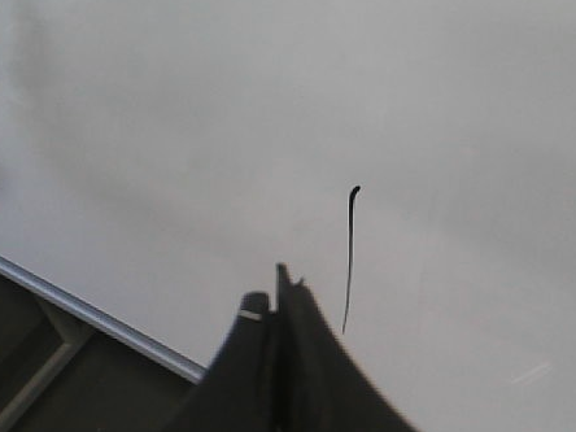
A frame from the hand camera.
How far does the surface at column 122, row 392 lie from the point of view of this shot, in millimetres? 1276mm
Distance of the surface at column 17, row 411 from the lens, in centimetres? 121.0cm
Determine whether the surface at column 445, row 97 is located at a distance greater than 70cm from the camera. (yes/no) No
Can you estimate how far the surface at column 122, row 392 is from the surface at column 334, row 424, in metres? 1.285m
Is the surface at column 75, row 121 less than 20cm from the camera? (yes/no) No
